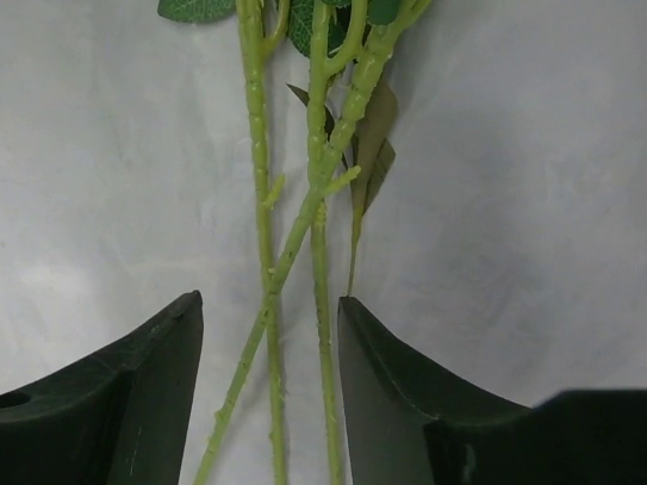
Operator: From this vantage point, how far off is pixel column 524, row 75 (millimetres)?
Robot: 162 mm
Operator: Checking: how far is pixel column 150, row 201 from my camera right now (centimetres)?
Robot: 19.7 cm
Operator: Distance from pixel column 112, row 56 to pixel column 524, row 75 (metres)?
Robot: 0.137 m
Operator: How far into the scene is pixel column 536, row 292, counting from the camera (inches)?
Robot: 7.5 in
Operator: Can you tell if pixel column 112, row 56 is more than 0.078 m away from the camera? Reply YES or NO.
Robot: YES
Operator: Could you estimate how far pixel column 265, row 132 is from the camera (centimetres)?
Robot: 17.9 cm
